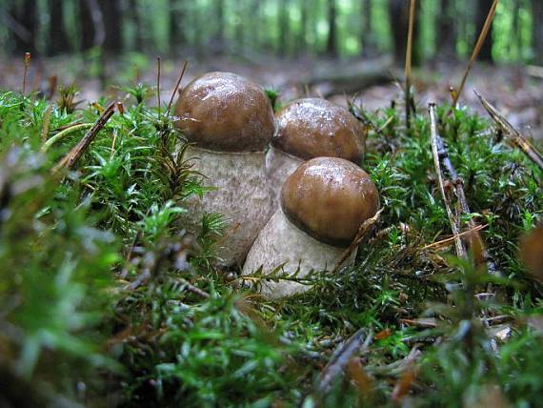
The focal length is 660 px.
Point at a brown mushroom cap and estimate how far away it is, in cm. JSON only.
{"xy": [225, 113], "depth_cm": 25.5}
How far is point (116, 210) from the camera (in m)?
0.238
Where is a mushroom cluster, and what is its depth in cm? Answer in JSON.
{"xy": [284, 168], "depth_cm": 28.2}
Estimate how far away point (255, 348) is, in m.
0.180
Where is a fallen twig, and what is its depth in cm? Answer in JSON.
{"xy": [462, 198], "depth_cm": 26.1}
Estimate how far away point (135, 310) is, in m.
0.193
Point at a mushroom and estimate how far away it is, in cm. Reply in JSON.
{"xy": [229, 156], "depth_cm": 27.0}
